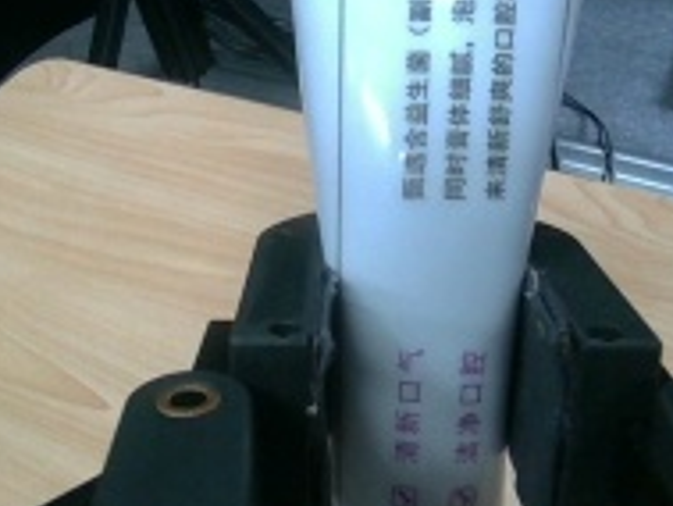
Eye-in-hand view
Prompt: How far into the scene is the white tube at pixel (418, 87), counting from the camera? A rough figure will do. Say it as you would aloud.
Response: Seventy-seven millimetres

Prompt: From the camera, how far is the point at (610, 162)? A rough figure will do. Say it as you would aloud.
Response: One thousand one hundred eighty-seven millimetres

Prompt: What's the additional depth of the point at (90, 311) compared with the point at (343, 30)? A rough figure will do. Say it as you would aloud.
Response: Two hundred eighty-five millimetres

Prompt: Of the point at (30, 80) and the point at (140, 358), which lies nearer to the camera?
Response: The point at (140, 358)

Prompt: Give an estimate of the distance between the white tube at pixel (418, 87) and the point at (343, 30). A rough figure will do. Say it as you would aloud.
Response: Nine millimetres

